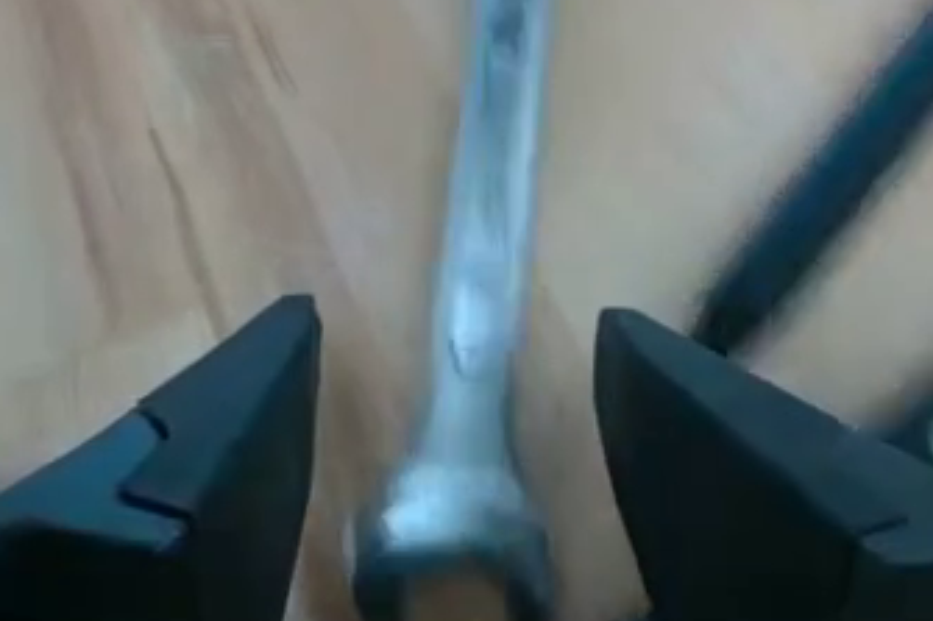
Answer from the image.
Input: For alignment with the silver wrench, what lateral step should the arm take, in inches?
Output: It's 0.2 inches to the right.
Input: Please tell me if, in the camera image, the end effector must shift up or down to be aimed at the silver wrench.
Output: Go up to aim at the silver wrench.
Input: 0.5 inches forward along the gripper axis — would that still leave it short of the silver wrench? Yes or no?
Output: Yes
